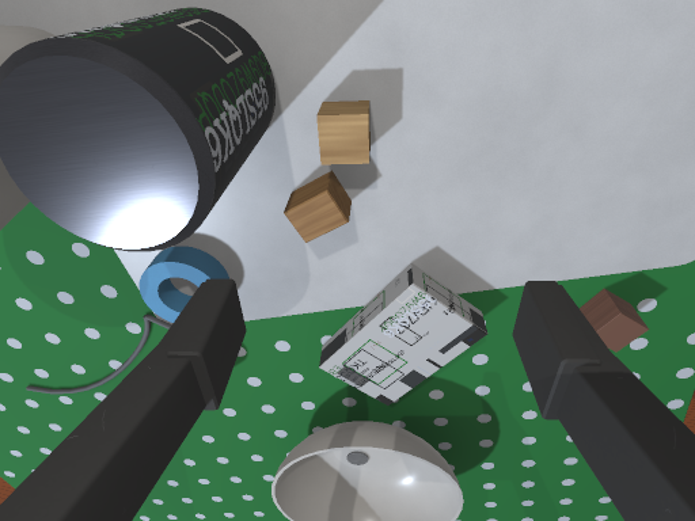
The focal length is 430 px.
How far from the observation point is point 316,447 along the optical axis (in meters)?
0.338

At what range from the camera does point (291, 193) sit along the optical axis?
0.262m

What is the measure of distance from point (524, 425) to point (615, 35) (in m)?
0.308

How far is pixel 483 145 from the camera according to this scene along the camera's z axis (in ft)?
0.787

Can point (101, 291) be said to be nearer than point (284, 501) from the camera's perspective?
Yes

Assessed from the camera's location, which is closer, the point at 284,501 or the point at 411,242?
the point at 411,242

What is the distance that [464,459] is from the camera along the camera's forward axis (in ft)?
1.360

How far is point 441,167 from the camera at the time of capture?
24.9 centimetres

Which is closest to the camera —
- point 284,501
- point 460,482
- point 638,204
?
point 638,204

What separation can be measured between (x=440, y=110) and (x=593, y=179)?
99 millimetres

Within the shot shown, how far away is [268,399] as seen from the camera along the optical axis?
38.2cm

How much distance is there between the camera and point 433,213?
0.873 ft

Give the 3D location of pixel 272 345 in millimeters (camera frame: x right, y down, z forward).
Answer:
(-60, 68, 343)

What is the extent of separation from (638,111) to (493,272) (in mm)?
119

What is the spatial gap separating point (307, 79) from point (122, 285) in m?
0.205

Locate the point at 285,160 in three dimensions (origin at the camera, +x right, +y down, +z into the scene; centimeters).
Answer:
(-3.6, -5.9, 25.3)

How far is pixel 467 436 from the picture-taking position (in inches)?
15.49
